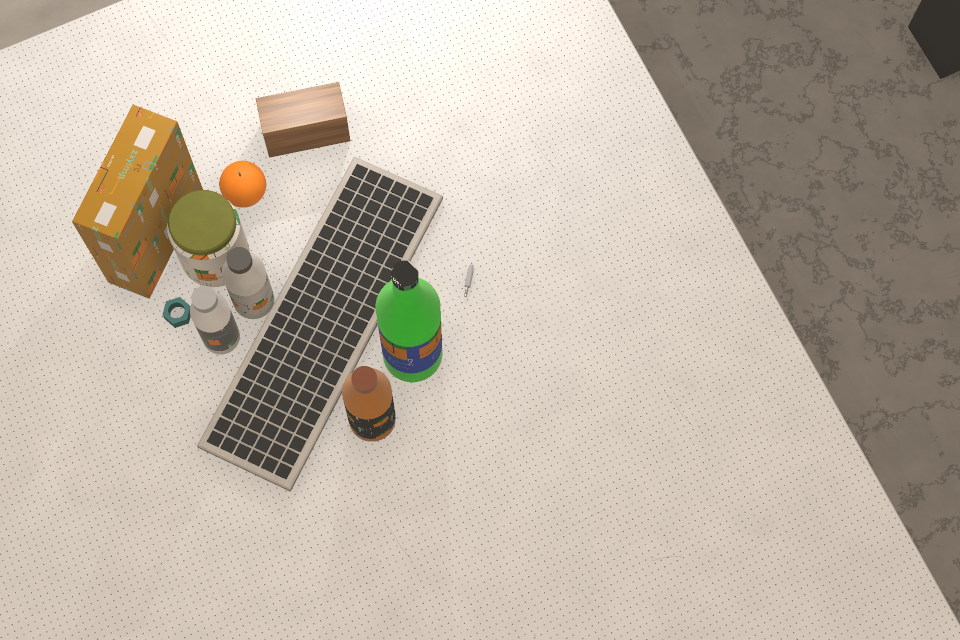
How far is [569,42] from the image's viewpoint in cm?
228.2

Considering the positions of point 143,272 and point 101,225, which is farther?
point 143,272

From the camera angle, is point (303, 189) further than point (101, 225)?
Yes

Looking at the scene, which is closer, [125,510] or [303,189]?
[125,510]

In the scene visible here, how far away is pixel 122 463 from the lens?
209.2 centimetres

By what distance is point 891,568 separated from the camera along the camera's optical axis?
206.0 cm

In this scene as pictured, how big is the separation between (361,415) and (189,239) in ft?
1.01

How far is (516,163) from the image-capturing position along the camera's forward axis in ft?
7.30

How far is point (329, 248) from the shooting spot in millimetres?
2166

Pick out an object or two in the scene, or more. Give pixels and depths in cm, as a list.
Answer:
- keyboard (319, 325): 213.4 cm
- nut (173, 305): 214.8 cm

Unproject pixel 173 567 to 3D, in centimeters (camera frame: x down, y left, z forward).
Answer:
(30.2, 37.4, 205.2)

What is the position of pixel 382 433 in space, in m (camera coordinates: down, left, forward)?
(0.140, 0.121, 2.080)

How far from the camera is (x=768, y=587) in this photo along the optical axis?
2.05 meters

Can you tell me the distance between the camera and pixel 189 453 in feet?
6.88

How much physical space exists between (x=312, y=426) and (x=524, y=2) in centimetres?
66.0

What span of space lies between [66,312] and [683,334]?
79.0 cm

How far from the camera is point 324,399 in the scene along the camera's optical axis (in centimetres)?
210.3

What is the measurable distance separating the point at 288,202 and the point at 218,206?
0.15 meters
